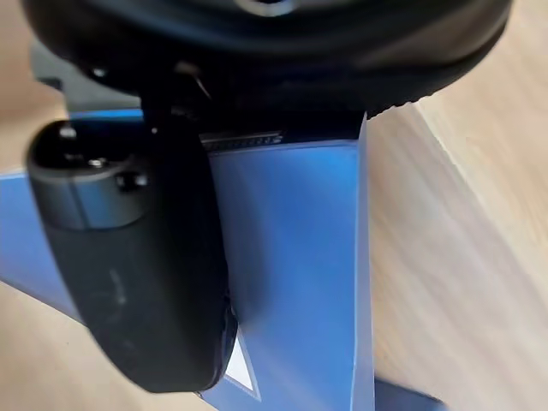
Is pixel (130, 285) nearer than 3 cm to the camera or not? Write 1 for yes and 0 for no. 0
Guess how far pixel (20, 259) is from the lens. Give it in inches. 5.1
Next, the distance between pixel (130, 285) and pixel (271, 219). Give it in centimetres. 3.6
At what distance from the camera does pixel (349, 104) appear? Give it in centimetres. 6.4
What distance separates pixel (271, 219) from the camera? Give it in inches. 2.7
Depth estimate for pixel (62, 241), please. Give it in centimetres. 5.2
